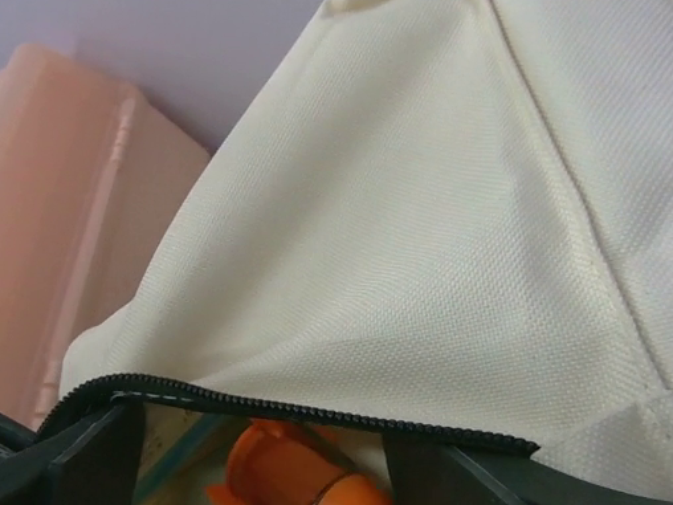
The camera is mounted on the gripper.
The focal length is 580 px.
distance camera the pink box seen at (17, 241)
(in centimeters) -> 38.5 cm.
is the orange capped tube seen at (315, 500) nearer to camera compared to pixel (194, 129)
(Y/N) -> Y.
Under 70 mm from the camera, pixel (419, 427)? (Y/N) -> N.
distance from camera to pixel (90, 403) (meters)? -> 0.119 m.
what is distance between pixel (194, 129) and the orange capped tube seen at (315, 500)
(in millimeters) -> 515 mm.
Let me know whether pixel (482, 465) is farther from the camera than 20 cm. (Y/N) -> N.
